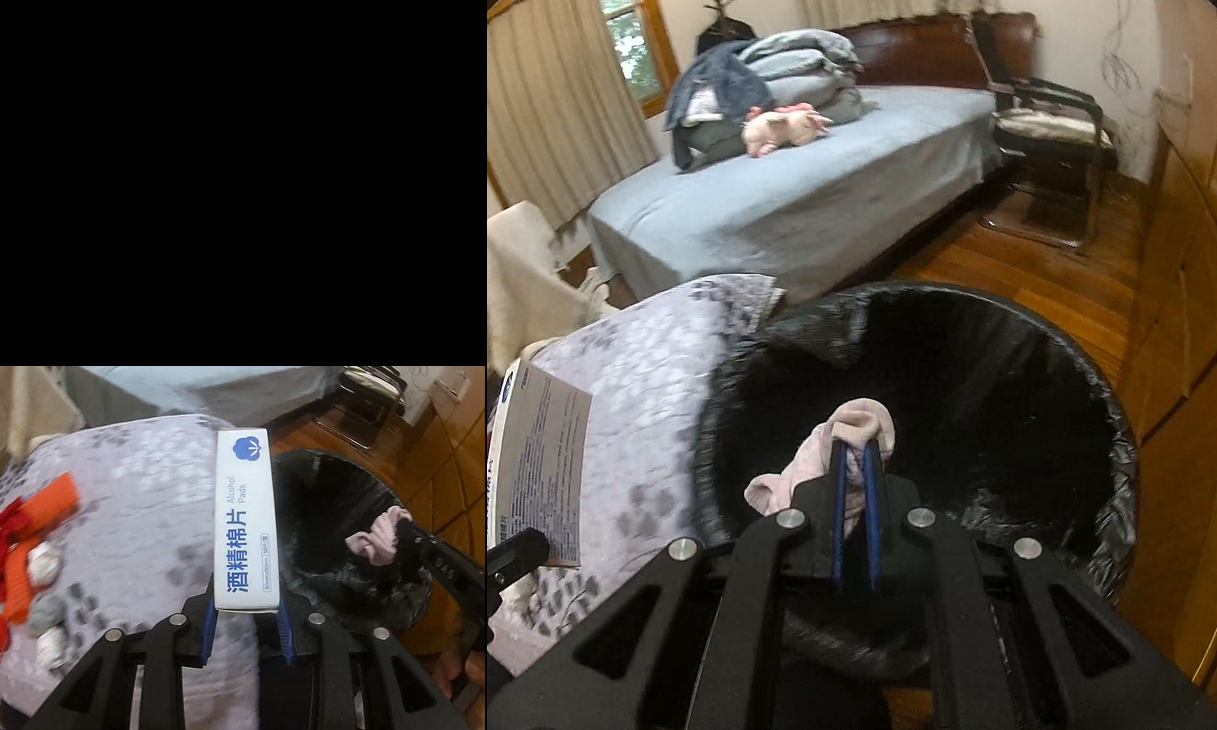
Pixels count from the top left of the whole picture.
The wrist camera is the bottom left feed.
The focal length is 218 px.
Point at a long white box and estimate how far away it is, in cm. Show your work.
Position in the image: (245, 518)
Edge pixels: (214, 521), (275, 520)
Apparent size = √((275 - 214)² + (521 - 520)²) = 61 px
True size ≈ 3.0 cm
Depth = focal length × true size / apparent size = 218 × 3.0 / 61 = 10.7 cm
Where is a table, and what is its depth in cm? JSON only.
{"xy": [132, 500], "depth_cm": 29.5}
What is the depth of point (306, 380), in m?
1.08
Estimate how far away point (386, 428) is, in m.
1.68
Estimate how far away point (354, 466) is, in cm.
39.4
